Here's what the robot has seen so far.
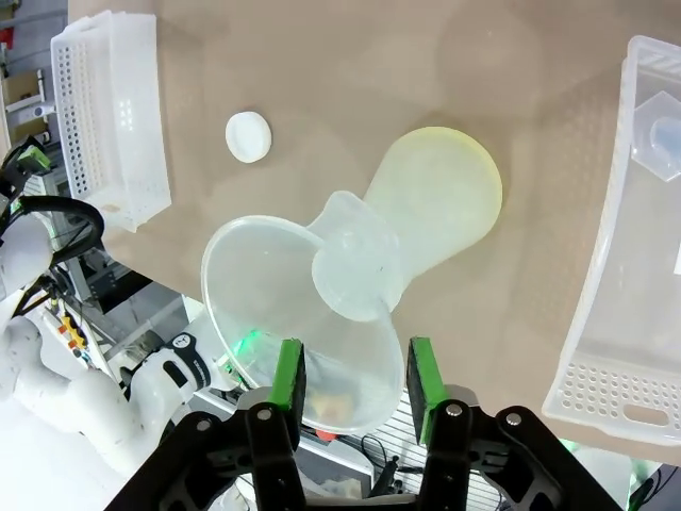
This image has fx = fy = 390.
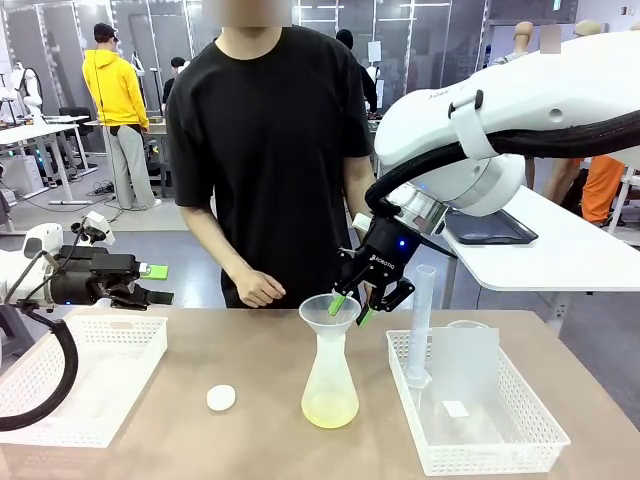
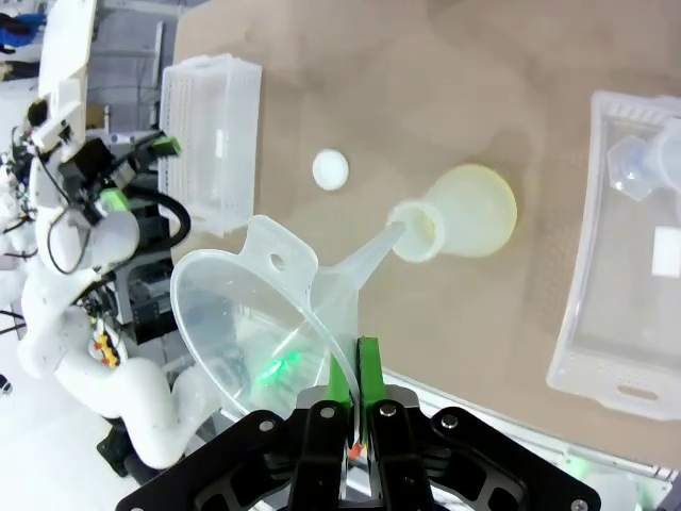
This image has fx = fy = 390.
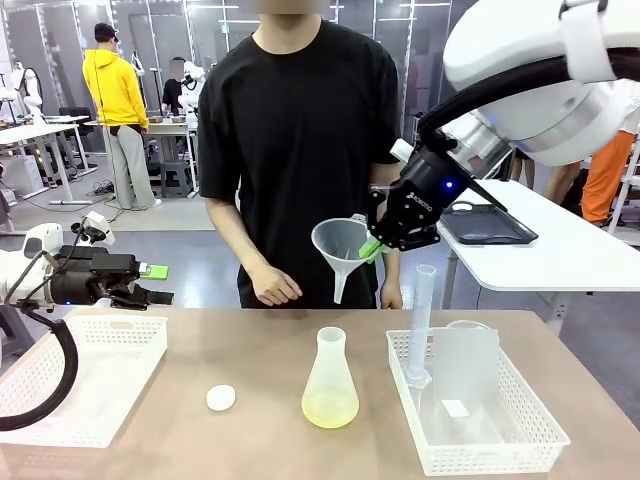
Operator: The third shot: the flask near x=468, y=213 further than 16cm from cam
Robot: yep
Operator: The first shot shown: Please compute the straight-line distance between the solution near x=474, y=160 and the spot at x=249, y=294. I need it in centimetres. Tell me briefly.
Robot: About 19.2cm.
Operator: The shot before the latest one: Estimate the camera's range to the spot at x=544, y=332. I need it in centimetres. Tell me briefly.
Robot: Close to 40.1cm.
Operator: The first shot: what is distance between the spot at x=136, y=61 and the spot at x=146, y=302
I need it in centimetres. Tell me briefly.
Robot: roughly 269.8cm
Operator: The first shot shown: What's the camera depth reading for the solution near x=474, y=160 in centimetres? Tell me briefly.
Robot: I'd estimate 26.8cm.
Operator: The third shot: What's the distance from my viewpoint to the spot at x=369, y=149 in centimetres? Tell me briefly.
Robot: Estimated at 48.2cm.
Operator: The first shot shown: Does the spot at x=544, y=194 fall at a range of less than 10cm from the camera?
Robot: nope
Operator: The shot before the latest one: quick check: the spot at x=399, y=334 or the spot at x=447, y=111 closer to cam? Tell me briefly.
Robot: It's the spot at x=447, y=111.
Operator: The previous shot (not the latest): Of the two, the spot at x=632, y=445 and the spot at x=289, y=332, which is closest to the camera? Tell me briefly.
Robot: The spot at x=289, y=332, by the look of it.
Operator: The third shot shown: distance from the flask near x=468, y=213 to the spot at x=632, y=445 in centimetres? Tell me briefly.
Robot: About 37.6cm apart.
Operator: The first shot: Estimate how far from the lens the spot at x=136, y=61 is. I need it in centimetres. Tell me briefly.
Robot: The depth is 37.0cm.
